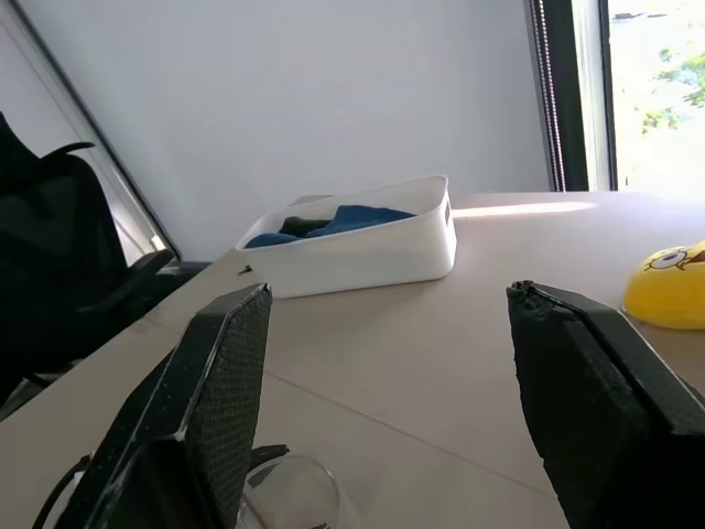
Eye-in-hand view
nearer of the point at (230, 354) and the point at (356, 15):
the point at (230, 354)
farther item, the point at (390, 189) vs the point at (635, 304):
the point at (390, 189)
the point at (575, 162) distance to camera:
631 millimeters
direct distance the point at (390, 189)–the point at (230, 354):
495 millimeters
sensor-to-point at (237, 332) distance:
77 millimeters
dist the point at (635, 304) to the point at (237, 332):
348 millimeters
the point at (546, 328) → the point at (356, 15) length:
882 millimeters
